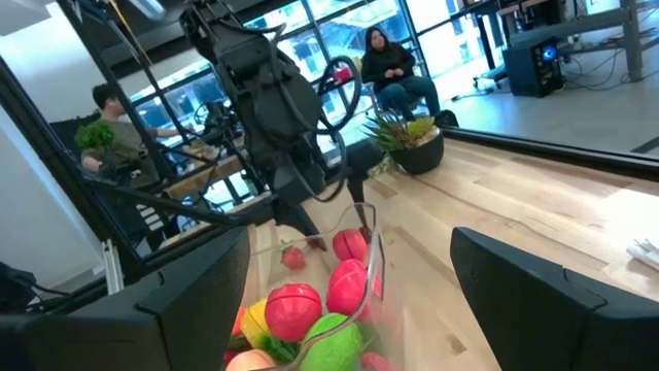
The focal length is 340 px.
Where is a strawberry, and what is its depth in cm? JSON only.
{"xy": [293, 262], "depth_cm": 47.0}
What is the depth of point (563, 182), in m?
0.41
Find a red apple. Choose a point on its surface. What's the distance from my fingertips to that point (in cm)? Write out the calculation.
Where the fingertips would meet: pixel (360, 242), depth ≈ 10.9 cm
Red apple: pixel (293, 307), depth ≈ 30.1 cm
Forward = object depth − fingertip depth = 30.1 − 10.9 = 19.2 cm
Right of the fingertips ≈ -4.1 cm
Down from the fingertips ≈ 9.1 cm
Total distance = √(forward² + right² + down²) = √(19.2² + (-4.1)² + 9.1²) = 21.6 cm
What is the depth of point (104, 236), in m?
0.68
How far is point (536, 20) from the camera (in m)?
3.37
